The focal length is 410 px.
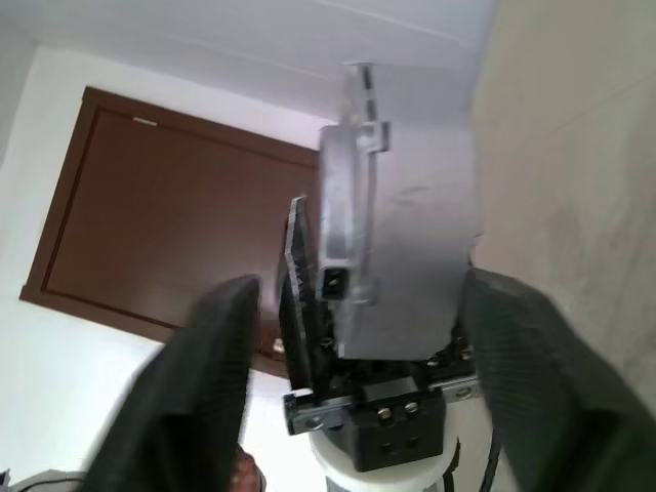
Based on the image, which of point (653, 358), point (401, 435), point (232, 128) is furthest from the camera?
point (232, 128)

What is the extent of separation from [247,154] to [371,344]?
1.24 metres

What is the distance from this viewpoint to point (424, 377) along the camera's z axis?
14.2 cm

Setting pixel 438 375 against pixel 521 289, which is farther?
pixel 438 375

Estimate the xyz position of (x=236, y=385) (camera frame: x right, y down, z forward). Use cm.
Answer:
(-1.8, 2.8, 8.2)

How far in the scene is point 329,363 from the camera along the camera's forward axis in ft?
0.46

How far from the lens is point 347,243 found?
0.10 meters

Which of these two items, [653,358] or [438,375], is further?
[653,358]

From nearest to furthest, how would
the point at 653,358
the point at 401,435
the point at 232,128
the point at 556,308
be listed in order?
the point at 556,308 → the point at 401,435 → the point at 653,358 → the point at 232,128

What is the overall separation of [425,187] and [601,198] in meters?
0.25

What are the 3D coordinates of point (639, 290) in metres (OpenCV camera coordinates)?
(0.176, 0.024, 0.222)

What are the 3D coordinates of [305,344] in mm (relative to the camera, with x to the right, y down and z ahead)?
(-6, 33, 136)

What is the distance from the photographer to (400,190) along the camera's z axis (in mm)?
93

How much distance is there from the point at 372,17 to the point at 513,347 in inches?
38.37

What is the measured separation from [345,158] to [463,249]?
0.04 meters

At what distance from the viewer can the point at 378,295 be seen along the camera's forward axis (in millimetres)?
100

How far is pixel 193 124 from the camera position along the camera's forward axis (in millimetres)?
1277

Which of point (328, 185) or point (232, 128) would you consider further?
point (232, 128)

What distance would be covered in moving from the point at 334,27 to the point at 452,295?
966 mm

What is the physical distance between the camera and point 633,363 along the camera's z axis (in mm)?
212

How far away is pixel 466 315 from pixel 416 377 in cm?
5.4

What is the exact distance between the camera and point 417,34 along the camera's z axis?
35.46 inches

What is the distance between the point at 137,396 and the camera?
0.218ft
